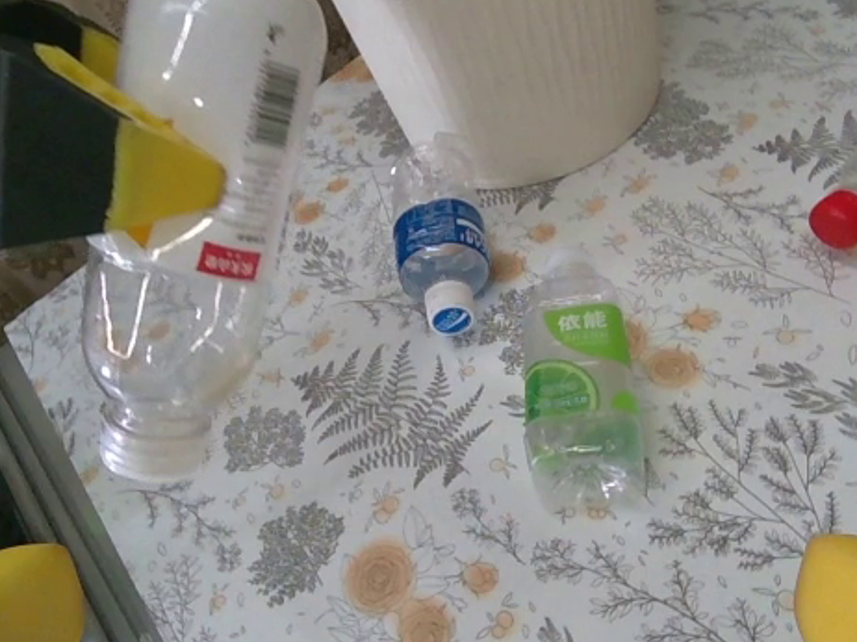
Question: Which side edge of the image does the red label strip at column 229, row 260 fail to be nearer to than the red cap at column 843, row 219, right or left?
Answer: Right.

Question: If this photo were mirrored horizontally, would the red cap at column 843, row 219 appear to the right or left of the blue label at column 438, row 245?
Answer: Left.

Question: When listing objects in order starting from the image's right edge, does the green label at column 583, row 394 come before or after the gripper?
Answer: Before.

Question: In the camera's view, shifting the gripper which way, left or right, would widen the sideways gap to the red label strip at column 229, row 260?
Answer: Right.

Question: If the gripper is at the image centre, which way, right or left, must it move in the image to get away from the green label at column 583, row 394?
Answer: Left.

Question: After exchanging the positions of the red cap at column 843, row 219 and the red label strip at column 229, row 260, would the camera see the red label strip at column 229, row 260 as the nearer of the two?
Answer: No.

